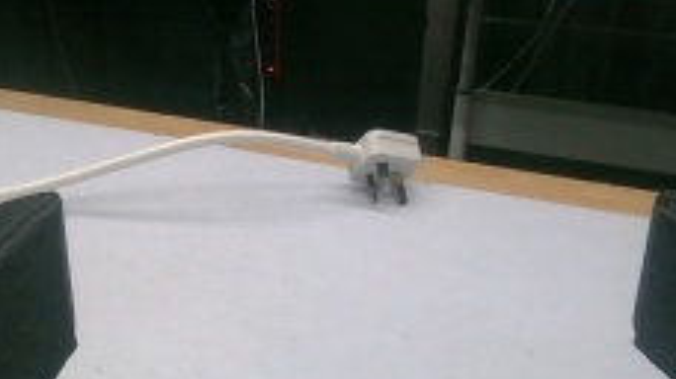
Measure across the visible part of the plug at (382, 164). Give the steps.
True size ≈ 3.9 cm
Edges: (379, 200), (386, 132)
Apparent size = sqrt((386 - 379)^2 + (200 - 132)^2) = 68 px
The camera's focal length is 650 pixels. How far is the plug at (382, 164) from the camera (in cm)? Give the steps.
Distance = focal length * true size / apparent size = 650 * 3.9 / 68 = 37.3 cm
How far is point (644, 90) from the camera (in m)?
1.951
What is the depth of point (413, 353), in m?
0.245
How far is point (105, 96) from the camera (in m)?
1.702
